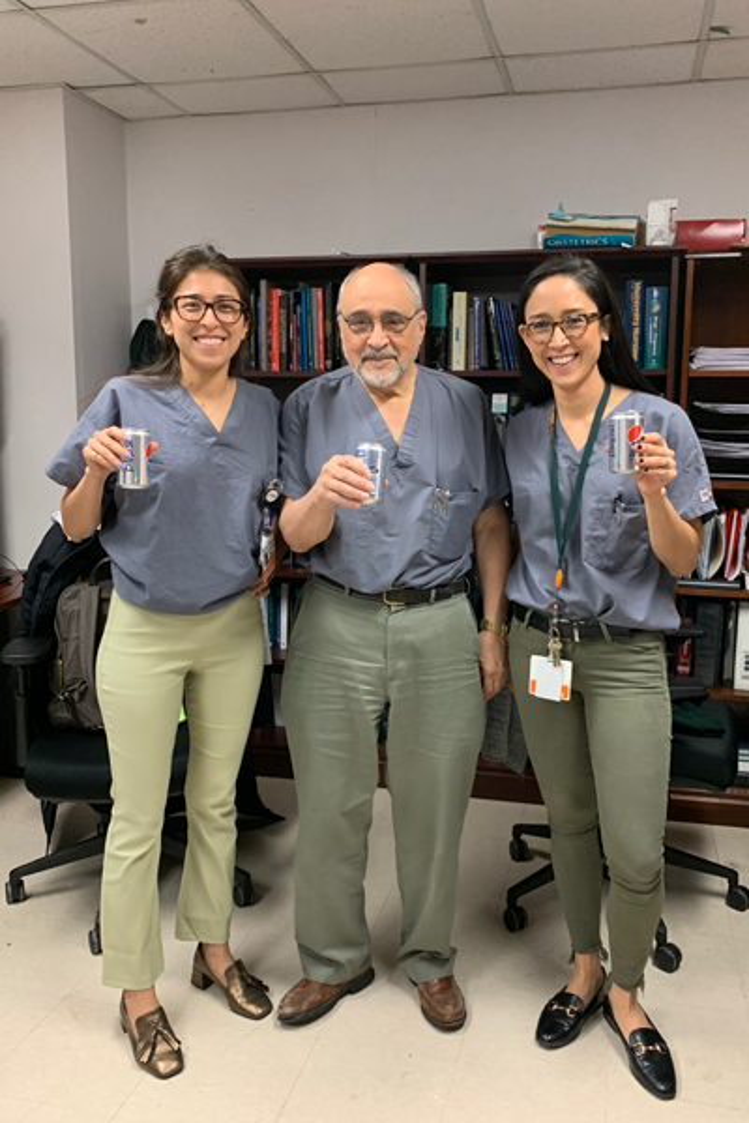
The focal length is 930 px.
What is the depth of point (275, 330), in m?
3.277
